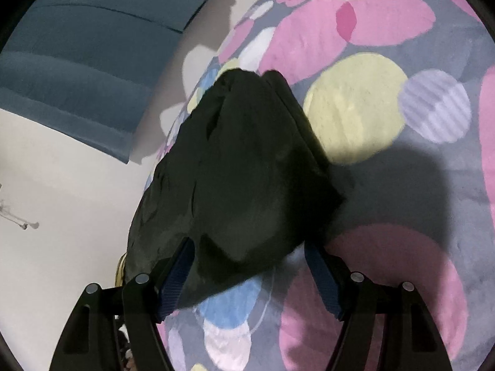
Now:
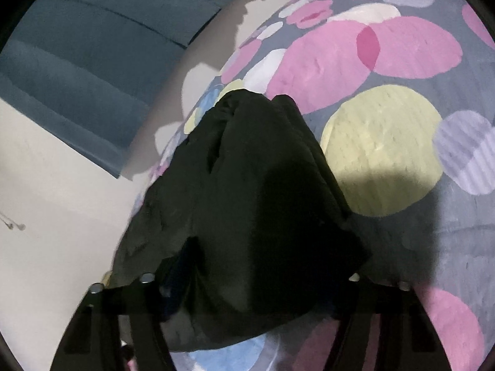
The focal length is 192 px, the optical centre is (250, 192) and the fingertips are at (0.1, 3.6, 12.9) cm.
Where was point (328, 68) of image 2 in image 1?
[311, 42]
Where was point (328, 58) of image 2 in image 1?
[311, 33]
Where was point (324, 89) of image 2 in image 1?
[307, 61]
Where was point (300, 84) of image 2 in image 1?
[288, 58]
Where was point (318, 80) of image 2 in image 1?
[302, 54]
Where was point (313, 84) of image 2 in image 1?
[298, 57]
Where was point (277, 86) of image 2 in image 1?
[268, 62]
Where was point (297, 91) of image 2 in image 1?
[285, 65]
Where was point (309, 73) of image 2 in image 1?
[295, 48]
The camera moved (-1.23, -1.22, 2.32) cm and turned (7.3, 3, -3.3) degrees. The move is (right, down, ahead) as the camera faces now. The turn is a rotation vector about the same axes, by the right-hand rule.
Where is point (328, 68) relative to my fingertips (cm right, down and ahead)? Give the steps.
In image 1: (311, 42)
Lens distortion: large, but it has little effect on this depth
With the camera's turn undone = (311, 42) rotated by (-7.3, -3, 3.3) degrees = (303, 83)
Parallax in x = 303 - 328 = -25 px
Pixels from centre = 303 - 250 = 53 px
Depth = (focal length * move right - pixels from centre * move ahead) / parallax = (192 * (-1.23) - 53 * 2.32) / (-25) = (-236.16 - 122.96) / (-25) = -359.12 / (-25) = 14.4 cm
Right of the camera: about 7.5 cm
Down from the camera: about -11.9 cm
Offset = (right, down, depth) - fingertips = (7.5, -11.9, 14.4) - (0.1, 3.6, 12.9) = (7.4, -15.5, 1.5) cm
Between the fingers? no
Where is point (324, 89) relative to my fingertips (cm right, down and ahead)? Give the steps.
In image 1: (307, 61)
Lens distortion: large, but it has little effect on this depth
With the camera's turn undone = (307, 61) rotated by (-7.3, -3, 3.3) degrees = (299, 98)
Parallax in x = 299 - 324 = -25 px
Pixels from centre = 299 - 250 = 49 px
Depth = (focal length * move right - pixels from centre * move ahead) / parallax = (192 * (-1.23) - 49 * 2.32) / (-25) = (-236.16 - 113.68) / (-25) = -349.84 / (-25) = 14.0 cm
Right of the camera: about 6.4 cm
Down from the camera: about -9.0 cm
Offset = (right, down, depth) - fingertips = (6.4, -9.0, 14.0) - (0.1, 3.6, 12.9) = (6.3, -12.6, 1.1) cm
Between the fingers? no
